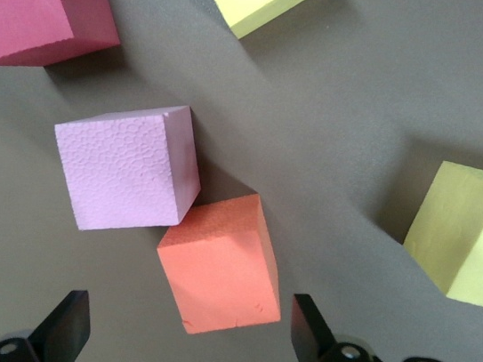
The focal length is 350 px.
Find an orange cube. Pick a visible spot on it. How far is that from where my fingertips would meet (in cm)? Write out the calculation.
Where the fingertips would meet: at (191, 311), depth ≈ 16.4 cm
Orange cube: at (222, 263), depth ≈ 19.4 cm
Ahead = object depth - fingertip depth = 19.4 - 16.4 = 3.0 cm
Right of the fingertips ≈ 1.6 cm
Down from the fingertips ≈ -1.6 cm
Total distance = √(ahead² + right² + down²) = √(3.0² + 1.6² + (-1.6)²) = 3.8 cm
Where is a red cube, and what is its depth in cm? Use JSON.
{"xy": [23, 9], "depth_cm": 16.7}
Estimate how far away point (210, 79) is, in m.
0.223
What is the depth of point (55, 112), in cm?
24.4
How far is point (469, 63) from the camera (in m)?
0.200
